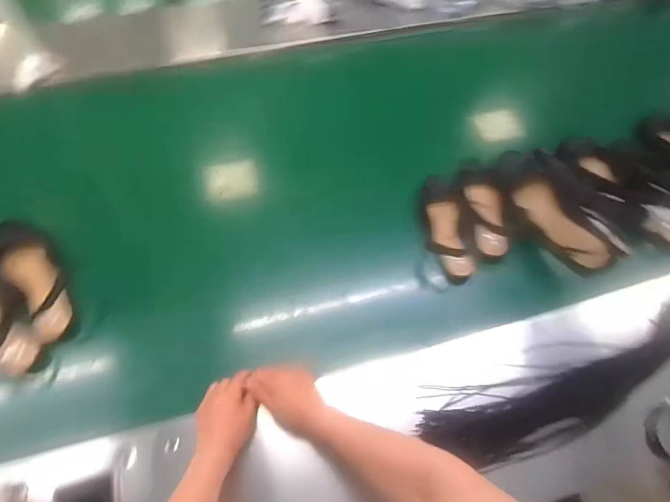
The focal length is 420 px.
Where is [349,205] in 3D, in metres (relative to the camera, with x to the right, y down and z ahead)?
(0.047, -0.146, 1.360)

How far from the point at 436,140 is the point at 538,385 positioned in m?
0.742

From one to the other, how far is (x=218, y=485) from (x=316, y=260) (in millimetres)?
975

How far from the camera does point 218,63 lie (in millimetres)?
1281

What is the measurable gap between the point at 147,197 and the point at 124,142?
0.170 m

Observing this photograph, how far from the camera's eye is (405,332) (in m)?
1.248

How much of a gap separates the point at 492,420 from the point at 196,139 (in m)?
1.164

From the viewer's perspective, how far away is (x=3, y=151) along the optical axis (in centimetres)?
115.2

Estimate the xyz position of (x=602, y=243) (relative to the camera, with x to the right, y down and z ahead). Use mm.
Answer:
(473, -12, 732)

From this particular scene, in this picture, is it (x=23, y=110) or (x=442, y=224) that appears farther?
(x=23, y=110)

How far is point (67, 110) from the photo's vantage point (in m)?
1.124

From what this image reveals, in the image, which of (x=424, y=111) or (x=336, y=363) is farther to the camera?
(x=336, y=363)

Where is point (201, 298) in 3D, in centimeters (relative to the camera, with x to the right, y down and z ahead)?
(-44.3, 15.9, 138.9)

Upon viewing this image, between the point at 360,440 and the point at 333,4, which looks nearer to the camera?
the point at 360,440

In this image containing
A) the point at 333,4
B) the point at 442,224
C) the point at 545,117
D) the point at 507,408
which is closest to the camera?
the point at 507,408

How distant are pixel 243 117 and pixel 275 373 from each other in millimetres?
982

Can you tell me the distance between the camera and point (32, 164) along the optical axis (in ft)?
3.823

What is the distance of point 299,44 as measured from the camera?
123.5cm

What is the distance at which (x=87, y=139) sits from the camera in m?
1.180

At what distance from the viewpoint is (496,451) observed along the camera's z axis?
0.588 meters

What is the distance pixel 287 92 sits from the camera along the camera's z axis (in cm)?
131.3

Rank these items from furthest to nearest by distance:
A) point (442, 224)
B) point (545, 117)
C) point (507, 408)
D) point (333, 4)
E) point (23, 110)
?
point (545, 117) > point (333, 4) > point (23, 110) > point (442, 224) > point (507, 408)

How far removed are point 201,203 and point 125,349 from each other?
1.708 feet
